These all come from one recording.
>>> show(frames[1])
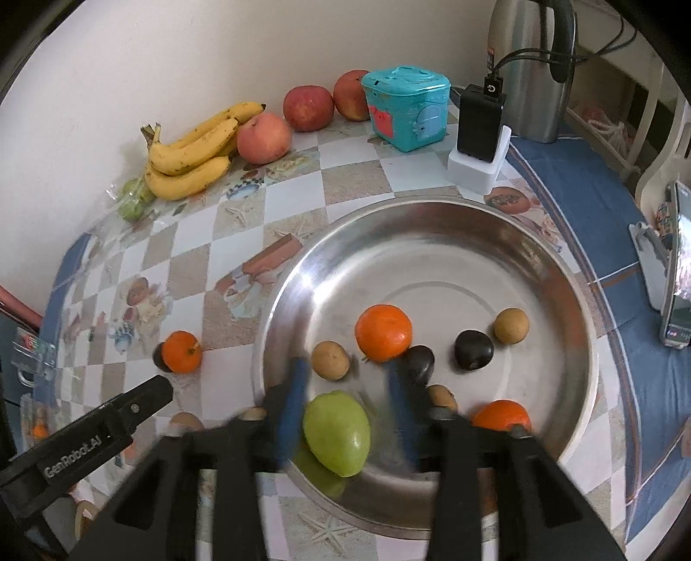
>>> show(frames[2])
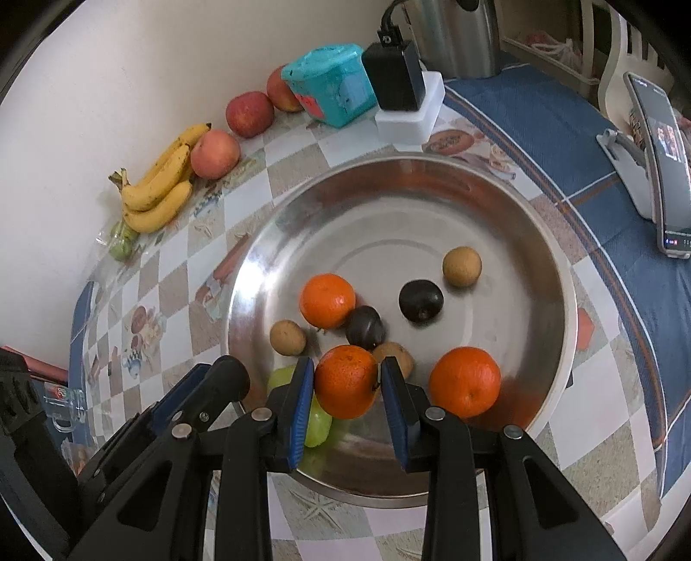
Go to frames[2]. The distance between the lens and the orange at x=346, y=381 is 11.6 cm.
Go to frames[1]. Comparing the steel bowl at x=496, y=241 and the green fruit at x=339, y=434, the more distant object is the steel bowl.
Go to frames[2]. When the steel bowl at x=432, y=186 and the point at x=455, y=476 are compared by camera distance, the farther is the steel bowl at x=432, y=186.
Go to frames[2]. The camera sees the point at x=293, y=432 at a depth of 7.3 cm.
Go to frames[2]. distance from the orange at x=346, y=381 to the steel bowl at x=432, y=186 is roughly 14.7 cm
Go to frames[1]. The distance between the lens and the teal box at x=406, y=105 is 20.6 cm.
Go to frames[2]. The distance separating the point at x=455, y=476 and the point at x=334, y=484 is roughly 10.0 cm.
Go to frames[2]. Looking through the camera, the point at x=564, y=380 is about 9.4 cm away.
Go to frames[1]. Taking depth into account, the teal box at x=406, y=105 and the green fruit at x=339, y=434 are 28.1 cm apart.
